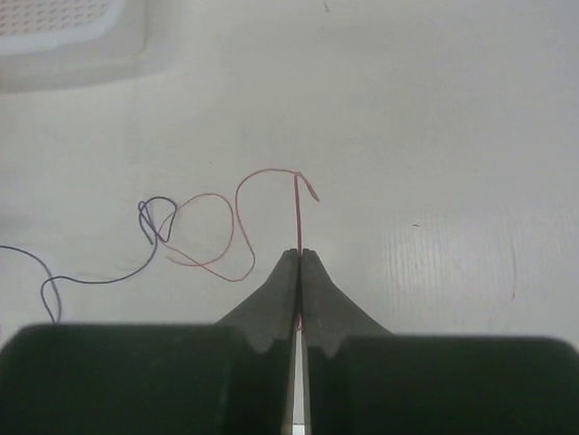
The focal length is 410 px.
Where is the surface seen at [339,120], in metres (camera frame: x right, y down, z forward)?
(0.050, -0.097, 0.402)

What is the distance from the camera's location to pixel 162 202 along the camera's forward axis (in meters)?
0.424

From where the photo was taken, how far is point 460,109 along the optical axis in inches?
15.09

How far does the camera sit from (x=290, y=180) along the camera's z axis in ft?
1.325

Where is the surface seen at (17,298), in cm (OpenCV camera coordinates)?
(-29.4, 8.8, 44.1)

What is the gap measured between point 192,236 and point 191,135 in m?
0.107

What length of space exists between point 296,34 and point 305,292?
0.379 metres

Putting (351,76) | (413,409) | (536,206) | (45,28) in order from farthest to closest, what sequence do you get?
(45,28), (351,76), (536,206), (413,409)

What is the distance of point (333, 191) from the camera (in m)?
0.396

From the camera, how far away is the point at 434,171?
38.2 centimetres

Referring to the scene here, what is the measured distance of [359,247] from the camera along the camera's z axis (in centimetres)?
38.6

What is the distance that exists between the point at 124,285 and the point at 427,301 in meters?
0.303

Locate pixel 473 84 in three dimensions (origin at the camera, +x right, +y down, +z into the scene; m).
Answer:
(0.179, -0.129, 0.384)

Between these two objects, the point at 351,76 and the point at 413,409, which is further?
the point at 351,76

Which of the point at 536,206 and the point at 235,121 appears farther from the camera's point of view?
the point at 235,121

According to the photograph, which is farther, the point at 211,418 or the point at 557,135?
the point at 557,135

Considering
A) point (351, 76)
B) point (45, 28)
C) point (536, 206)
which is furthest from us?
point (45, 28)

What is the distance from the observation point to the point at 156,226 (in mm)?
423

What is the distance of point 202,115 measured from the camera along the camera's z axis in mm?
426

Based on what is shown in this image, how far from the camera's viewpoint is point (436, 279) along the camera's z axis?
0.372 m

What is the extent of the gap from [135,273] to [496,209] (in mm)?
362

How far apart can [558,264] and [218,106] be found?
1.188 feet

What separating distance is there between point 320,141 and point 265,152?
2.23 inches
